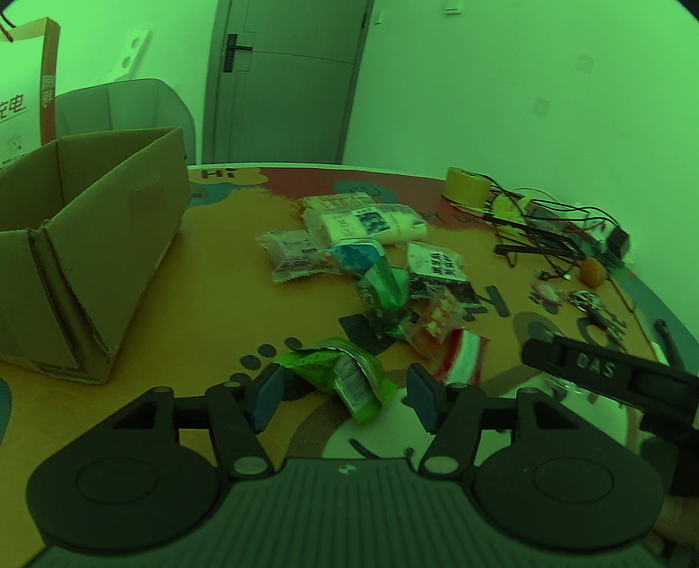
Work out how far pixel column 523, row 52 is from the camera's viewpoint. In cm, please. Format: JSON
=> {"result_cm": 64.8}
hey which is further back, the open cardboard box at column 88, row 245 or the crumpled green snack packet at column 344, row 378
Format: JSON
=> {"result": "crumpled green snack packet"}
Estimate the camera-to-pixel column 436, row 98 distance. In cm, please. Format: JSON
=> {"result_cm": 106.1}
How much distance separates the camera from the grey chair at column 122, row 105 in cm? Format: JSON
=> {"result_cm": 61.9}
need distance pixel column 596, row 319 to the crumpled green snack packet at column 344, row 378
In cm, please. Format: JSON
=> {"result_cm": 30.7}
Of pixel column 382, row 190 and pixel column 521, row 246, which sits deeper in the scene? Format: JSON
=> {"result": "pixel column 382, row 190"}
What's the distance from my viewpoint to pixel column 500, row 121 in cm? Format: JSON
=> {"result_cm": 81.0}
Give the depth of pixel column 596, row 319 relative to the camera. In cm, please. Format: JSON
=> {"result_cm": 28.2}
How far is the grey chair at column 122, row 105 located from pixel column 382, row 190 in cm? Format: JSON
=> {"result_cm": 76.8}
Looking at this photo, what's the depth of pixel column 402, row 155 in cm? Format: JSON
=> {"result_cm": 133.3}
